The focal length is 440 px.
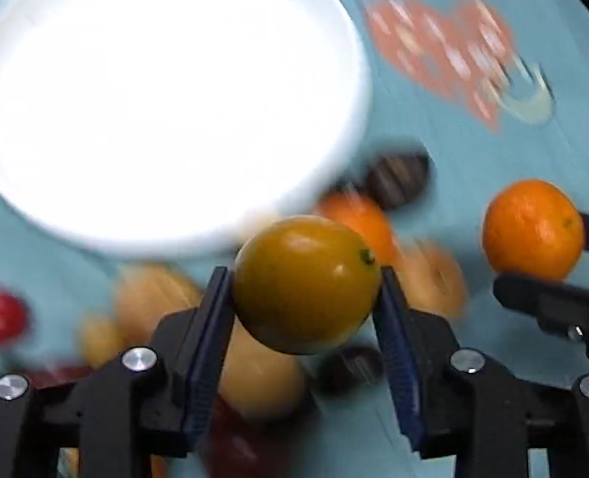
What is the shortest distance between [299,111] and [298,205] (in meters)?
0.069

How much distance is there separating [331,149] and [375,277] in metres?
0.134

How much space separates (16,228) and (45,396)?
0.176 m

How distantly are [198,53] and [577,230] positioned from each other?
242 mm

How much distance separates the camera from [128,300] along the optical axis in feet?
0.600

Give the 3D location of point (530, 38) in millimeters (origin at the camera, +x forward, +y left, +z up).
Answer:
(342, -226, 181)

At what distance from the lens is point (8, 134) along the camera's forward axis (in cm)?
21.2

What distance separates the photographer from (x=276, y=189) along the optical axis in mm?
229

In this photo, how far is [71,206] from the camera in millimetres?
208

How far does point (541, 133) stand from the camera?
12.08 inches

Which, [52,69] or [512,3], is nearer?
[52,69]

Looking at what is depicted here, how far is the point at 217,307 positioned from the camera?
0.101 meters

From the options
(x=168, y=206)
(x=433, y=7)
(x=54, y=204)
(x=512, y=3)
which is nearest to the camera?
(x=54, y=204)

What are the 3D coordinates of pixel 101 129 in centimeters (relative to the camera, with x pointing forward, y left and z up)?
(23.5, 11.4, 6.1)

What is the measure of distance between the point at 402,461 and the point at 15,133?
0.281 meters

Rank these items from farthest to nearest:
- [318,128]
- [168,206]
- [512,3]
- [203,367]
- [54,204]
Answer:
[512,3]
[318,128]
[168,206]
[54,204]
[203,367]

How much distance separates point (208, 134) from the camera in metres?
0.247

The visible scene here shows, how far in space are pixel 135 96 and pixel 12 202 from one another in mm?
103

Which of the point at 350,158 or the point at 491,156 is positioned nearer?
the point at 350,158

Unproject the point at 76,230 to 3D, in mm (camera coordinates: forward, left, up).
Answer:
(188, 101, 1)

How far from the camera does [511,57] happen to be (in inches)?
12.94

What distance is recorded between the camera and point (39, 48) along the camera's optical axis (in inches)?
9.50

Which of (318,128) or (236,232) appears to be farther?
(318,128)
